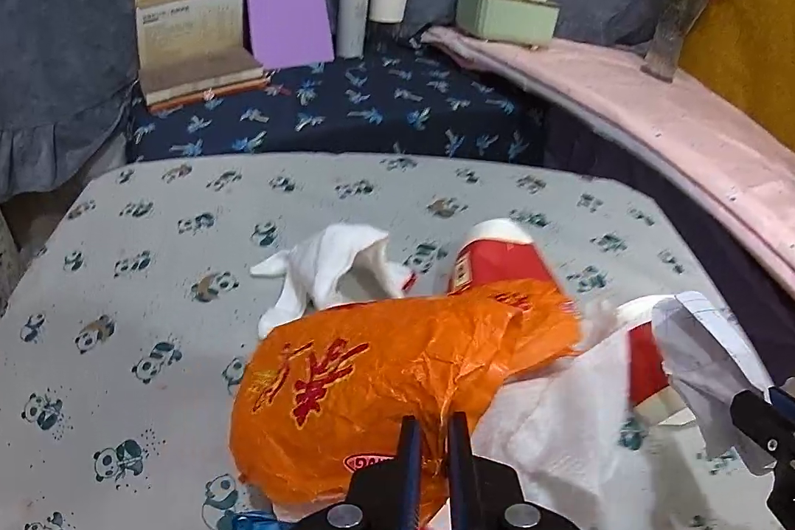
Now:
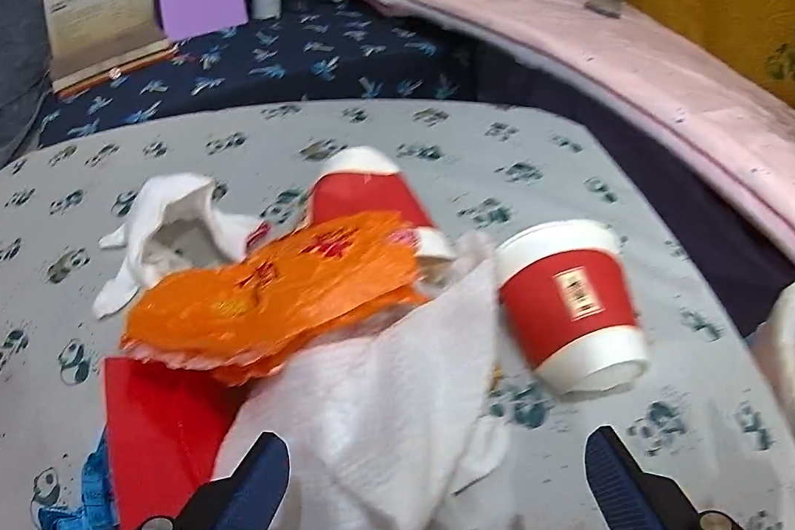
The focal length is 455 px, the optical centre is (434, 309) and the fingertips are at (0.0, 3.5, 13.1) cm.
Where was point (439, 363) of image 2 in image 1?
[598, 401]
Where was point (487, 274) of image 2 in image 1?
[621, 337]
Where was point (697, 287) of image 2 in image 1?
[746, 349]
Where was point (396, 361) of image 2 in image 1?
[570, 397]
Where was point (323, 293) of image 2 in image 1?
[522, 346]
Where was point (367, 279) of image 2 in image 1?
[554, 339]
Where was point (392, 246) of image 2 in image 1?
[565, 314]
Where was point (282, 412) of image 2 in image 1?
[488, 429]
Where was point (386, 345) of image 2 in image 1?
[560, 385]
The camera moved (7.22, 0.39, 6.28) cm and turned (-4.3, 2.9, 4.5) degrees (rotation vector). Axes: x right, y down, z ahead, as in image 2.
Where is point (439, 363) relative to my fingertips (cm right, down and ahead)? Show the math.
Same point in image 1: (598, 401)
Lens distortion: too large to triangulate
Estimated depth ≈ 16.1 cm
Right of the camera = (x − centre x) × depth ÷ focal length = (439 − 434) × 16.1 ÷ 455 = 0.2 cm
Down from the camera = (y − centre y) × depth ÷ focal length = (363 − 309) × 16.1 ÷ 455 = 1.9 cm
Offset = (right, down, depth) − fingertips = (0.2, 1.9, 16.1) − (0.0, 3.5, 13.1) = (0.2, -1.6, 3.0) cm
Would closing now pinch that exact spot? no
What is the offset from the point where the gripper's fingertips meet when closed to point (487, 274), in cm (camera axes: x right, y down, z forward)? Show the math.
Same point in image 1: (621, 337)
Lens distortion: too large to triangulate
Estimated depth ≈ 18.1 cm
Right of the camera = (x − centre x) × depth ÷ focal length = (487 − 434) × 18.1 ÷ 455 = 2.1 cm
Down from the camera = (y − centre y) × depth ÷ focal length = (274 − 309) × 18.1 ÷ 455 = -1.4 cm
Offset = (right, down, depth) − fingertips = (2.1, -1.4, 18.1) − (0.0, 3.5, 13.1) = (2.1, -4.9, 5.0) cm
Would closing now pinch that exact spot? no
